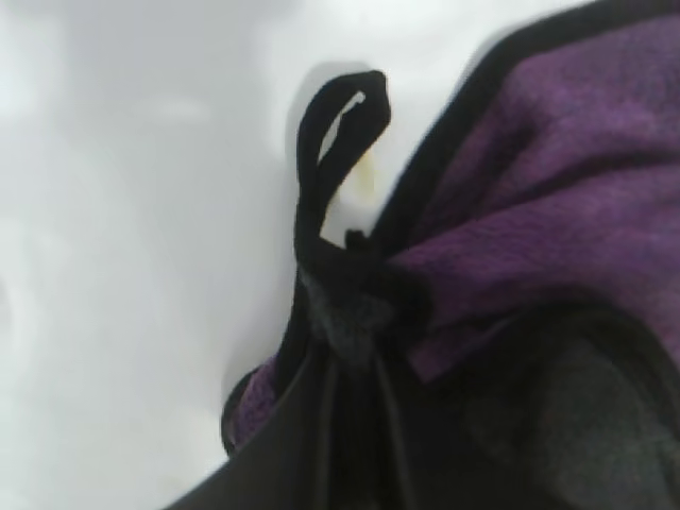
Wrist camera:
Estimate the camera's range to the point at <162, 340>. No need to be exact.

143 millimetres

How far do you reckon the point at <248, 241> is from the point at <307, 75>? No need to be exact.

43 millimetres

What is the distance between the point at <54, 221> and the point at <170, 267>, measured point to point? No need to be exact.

34 millimetres

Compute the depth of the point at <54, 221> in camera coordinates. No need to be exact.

144 millimetres

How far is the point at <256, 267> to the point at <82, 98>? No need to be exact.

61 millimetres

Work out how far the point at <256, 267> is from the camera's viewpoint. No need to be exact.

136 millimetres

